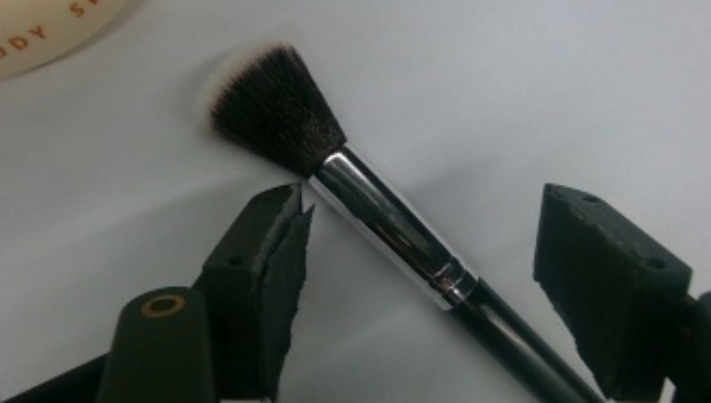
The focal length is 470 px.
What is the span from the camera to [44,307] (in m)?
0.108

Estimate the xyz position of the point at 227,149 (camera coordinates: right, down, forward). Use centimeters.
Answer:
(-3.1, -1.3, 11.4)

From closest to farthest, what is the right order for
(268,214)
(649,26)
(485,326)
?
(268,214), (485,326), (649,26)

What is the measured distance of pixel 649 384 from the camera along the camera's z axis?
0.070 metres

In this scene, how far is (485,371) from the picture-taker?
0.117 metres

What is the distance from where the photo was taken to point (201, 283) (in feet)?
0.224

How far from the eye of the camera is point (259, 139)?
0.111 meters

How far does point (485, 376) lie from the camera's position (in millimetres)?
116

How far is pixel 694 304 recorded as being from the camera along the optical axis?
0.213 feet

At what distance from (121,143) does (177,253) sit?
0.029 m

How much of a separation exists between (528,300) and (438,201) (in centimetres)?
3.5

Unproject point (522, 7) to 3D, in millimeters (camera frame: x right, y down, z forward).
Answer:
(46, -54, 125)

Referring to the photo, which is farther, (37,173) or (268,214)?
(37,173)

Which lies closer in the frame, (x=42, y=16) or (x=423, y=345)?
(x=42, y=16)

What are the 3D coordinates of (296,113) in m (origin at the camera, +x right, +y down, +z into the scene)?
(-0.014, -0.021, 0.109)

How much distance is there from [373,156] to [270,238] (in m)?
0.049

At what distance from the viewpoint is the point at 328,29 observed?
0.119 m

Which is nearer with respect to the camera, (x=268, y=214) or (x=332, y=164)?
(x=268, y=214)

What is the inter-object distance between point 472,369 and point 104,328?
87 millimetres

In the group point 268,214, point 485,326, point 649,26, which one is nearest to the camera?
point 268,214

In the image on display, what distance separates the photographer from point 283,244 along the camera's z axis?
79 millimetres

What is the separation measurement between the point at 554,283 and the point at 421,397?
4.6 centimetres
